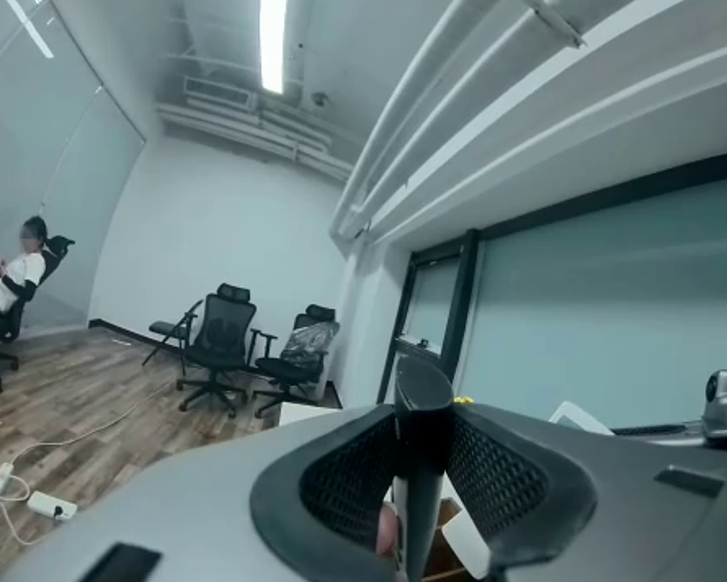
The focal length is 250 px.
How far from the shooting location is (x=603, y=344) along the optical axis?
0.622 metres

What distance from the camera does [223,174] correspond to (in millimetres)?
2947

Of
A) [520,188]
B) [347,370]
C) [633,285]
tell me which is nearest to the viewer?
[633,285]

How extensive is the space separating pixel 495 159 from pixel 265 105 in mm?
2934

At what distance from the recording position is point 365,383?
2311mm

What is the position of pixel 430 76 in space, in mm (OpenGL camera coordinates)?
(208, 801, -712)

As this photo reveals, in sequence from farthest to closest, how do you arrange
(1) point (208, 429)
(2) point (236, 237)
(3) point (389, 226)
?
1. (2) point (236, 237)
2. (3) point (389, 226)
3. (1) point (208, 429)

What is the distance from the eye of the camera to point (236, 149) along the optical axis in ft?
9.806

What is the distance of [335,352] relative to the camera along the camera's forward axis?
3.237m

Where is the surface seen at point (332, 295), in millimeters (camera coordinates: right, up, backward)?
(-412, -55, -3321)

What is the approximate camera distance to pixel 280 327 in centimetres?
314.2

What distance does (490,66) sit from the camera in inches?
22.79

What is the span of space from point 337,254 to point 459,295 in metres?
2.200

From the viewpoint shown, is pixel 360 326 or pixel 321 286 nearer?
pixel 360 326

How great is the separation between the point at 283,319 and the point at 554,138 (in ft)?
10.409

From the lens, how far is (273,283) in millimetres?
3127

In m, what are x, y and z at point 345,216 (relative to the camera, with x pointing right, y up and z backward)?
(-0.204, 0.782, -2.580)

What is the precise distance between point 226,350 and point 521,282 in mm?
2609

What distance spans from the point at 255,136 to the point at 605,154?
3.382m

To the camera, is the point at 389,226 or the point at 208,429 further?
the point at 389,226

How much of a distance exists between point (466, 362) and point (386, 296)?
44.04 inches

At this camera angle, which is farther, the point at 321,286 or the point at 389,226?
the point at 321,286

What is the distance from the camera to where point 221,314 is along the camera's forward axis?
247.5cm
